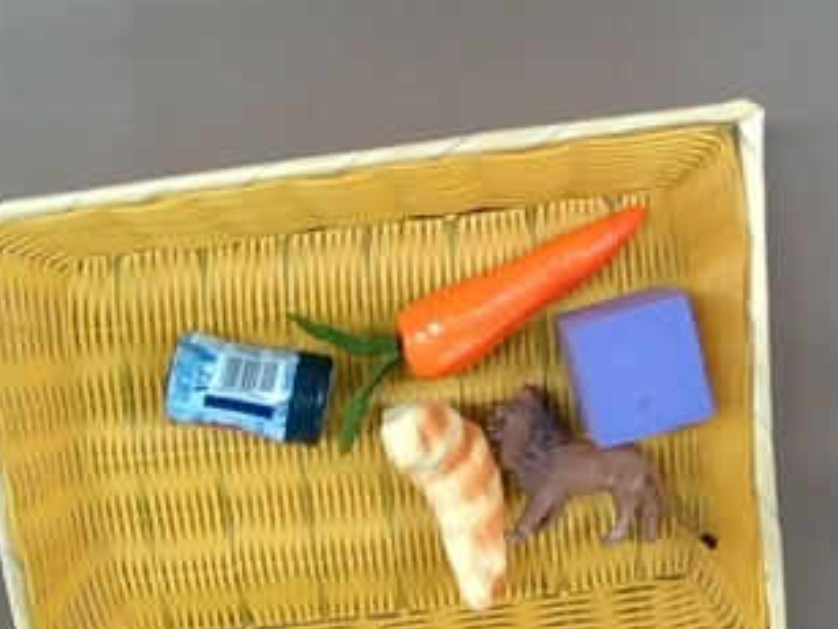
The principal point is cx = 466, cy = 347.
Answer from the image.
Q: Locate the blue-white label in 3D relative to the camera. Output x, y, z in m, where the axes are x right, y down, z forward.
A: (-0.117, 0.017, 0.517)
